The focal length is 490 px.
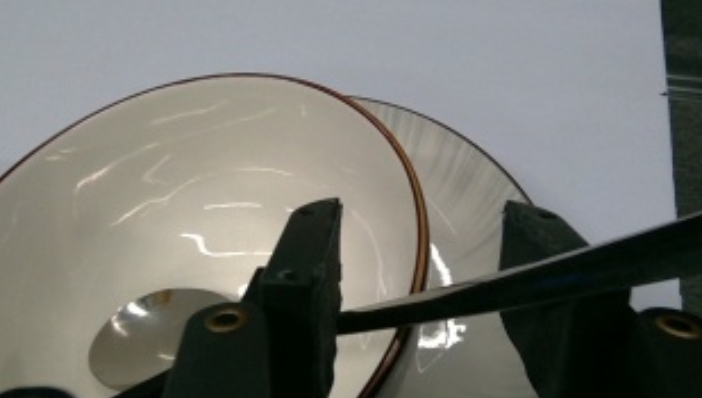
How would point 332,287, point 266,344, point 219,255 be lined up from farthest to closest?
point 219,255, point 332,287, point 266,344

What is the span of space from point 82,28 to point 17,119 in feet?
0.247

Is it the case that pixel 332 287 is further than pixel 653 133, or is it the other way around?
pixel 653 133

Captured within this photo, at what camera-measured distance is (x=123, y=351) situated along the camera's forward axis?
14.4 centimetres

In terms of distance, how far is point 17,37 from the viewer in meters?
0.306

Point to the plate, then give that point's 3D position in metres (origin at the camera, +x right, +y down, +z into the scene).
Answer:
(482, 187), at (0.043, -0.004, 0.159)

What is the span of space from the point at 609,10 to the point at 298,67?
0.157 m

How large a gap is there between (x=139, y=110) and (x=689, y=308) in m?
0.911

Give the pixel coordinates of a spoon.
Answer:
[146, 344]

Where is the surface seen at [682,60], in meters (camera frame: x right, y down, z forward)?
(0.774, -0.323, 1.115)

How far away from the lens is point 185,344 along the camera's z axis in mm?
64

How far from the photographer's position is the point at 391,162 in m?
0.116

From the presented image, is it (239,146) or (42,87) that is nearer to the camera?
(239,146)

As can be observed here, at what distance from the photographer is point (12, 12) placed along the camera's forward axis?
32.6 centimetres

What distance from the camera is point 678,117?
40.14 inches

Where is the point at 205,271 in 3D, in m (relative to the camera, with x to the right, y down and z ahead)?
(-0.046, 0.023, 0.159)

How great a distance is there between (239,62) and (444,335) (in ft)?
0.585

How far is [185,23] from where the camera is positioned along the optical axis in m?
0.288

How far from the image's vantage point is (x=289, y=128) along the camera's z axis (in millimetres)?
135
